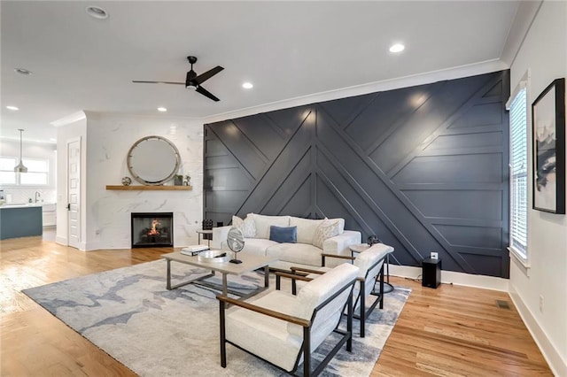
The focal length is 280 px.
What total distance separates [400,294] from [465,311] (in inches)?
28.2

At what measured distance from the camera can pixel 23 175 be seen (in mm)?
9320

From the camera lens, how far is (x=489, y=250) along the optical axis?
3.72 metres

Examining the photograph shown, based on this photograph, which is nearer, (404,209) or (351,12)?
(351,12)

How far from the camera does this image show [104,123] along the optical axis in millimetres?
6430

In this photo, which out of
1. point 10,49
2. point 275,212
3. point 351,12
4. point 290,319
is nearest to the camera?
point 290,319

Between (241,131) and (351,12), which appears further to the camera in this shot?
(241,131)

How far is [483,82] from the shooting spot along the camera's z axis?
3.78 metres

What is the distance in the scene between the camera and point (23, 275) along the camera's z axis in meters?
4.42

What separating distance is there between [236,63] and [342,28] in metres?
1.51

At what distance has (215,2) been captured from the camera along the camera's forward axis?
251 centimetres

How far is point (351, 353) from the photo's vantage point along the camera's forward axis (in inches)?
90.0

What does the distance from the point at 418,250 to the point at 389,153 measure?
157 centimetres

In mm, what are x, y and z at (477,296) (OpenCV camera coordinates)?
(2441, 1368, 3482)

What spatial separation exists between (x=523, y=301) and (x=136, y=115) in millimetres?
7619

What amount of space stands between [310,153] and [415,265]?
2.57 metres

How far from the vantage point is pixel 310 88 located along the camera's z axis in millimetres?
4812

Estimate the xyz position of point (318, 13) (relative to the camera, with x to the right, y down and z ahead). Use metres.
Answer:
(0.34, -1.71, 2.70)

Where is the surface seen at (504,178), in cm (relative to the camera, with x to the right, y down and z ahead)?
(292, -13, 364)

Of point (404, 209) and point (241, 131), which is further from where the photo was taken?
point (241, 131)

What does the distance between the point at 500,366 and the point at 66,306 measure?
4353 mm

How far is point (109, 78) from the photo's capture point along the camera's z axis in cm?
429

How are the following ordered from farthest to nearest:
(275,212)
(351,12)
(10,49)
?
(275,212) → (10,49) → (351,12)
